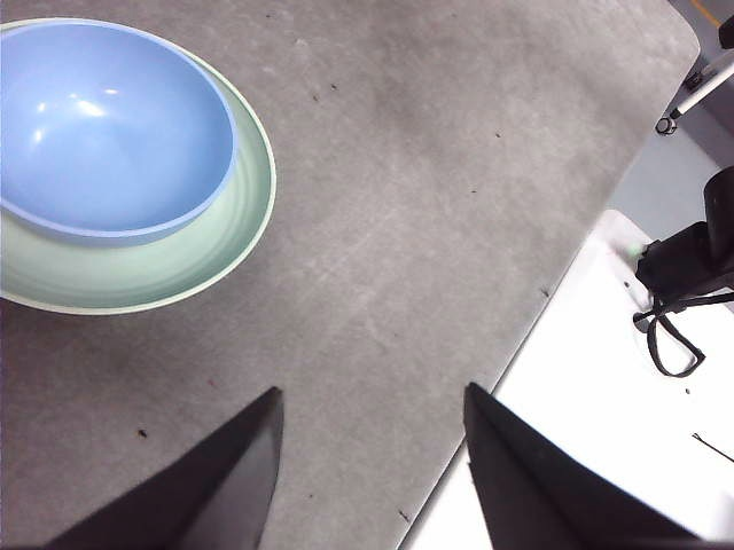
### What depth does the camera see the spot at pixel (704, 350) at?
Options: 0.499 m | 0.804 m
0.499 m

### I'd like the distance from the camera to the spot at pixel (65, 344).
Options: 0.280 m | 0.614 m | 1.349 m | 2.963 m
0.280 m

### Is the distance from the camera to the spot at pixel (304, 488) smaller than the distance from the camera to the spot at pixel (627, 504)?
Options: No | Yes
No

